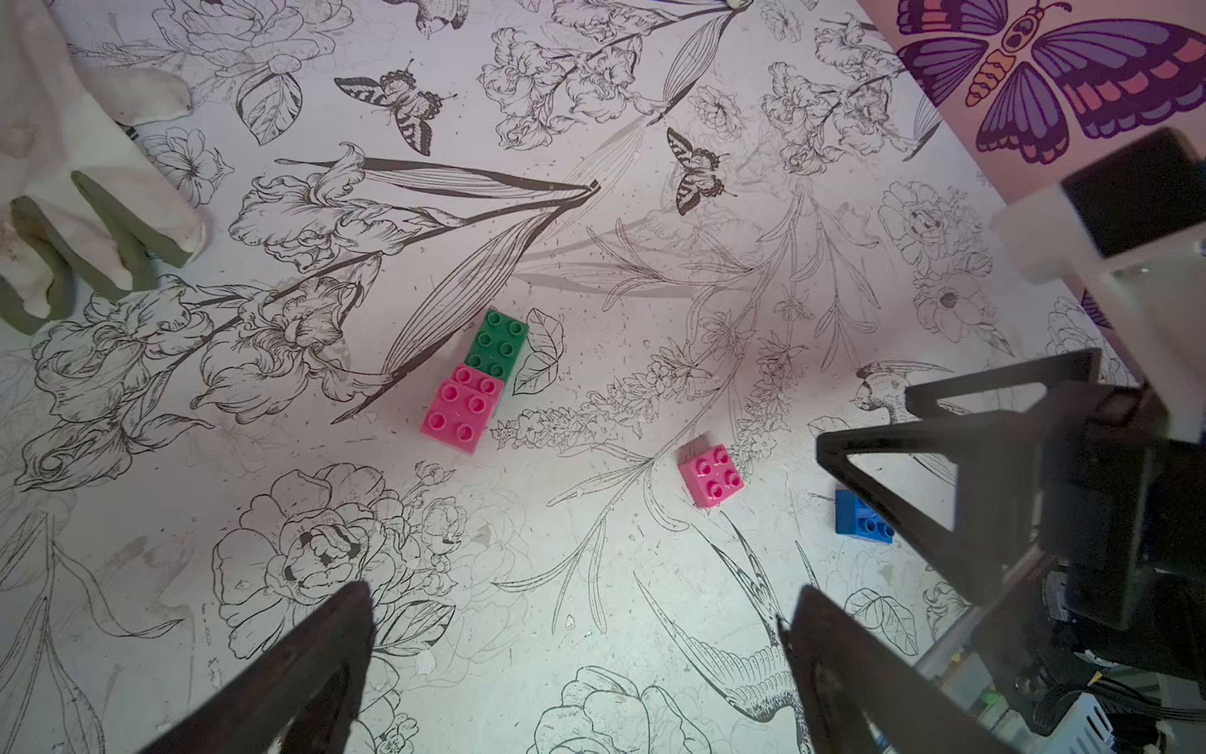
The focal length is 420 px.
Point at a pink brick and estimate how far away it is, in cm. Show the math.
Location: (710, 472)
Opposite edges: (688, 490), (735, 466)
Size in pixels = sqrt((735 - 688)^2 + (490 - 466)^2) = 53 px
Physical size ≈ 3.6 cm
Distance from the camera = focal length * physical size / size in pixels = 420 * 3.6 / 53 = 28.5 cm
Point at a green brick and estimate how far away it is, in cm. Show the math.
Location: (492, 357)
Opposite edges: (475, 335), (518, 354)
Size in pixels = sqrt((518 - 475)^2 + (354 - 335)^2) = 47 px
Physical size ≈ 3.1 cm
Distance from the camera = focal length * physical size / size in pixels = 420 * 3.1 / 47 = 27.7 cm
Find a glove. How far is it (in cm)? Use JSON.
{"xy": [94, 205], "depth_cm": 26.7}
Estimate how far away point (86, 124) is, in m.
0.27
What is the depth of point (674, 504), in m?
0.30
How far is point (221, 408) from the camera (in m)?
0.26
